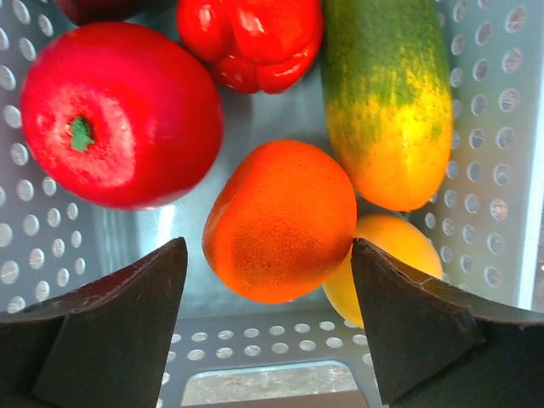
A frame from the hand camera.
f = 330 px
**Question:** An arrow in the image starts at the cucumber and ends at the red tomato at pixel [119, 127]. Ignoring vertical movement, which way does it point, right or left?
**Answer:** left

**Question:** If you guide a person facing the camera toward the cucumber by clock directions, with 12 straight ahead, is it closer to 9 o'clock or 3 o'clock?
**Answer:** 9 o'clock

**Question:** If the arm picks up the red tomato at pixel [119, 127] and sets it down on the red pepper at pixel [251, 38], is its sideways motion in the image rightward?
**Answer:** yes

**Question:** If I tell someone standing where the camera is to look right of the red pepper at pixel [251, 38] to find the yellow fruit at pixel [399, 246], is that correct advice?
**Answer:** yes

